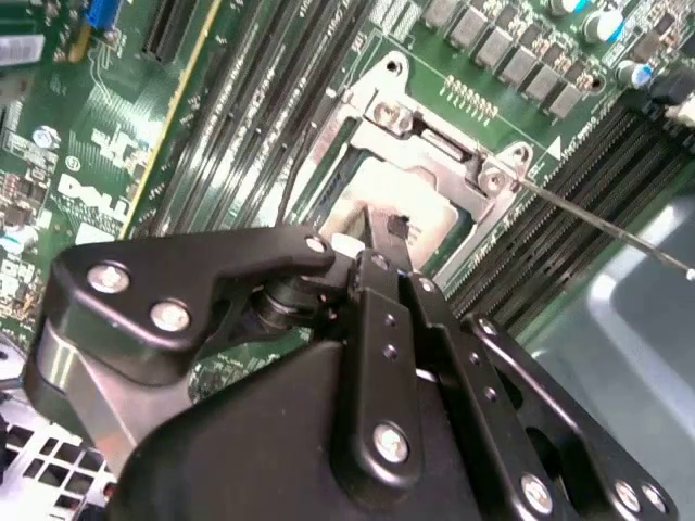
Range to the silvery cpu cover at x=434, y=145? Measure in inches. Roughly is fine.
6 inches.
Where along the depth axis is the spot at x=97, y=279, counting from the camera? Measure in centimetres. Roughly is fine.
7 centimetres.
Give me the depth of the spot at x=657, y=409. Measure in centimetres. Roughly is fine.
14 centimetres.
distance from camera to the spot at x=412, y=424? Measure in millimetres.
69 millimetres.
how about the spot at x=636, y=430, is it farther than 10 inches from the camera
Nope.
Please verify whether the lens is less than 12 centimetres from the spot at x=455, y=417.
Yep.
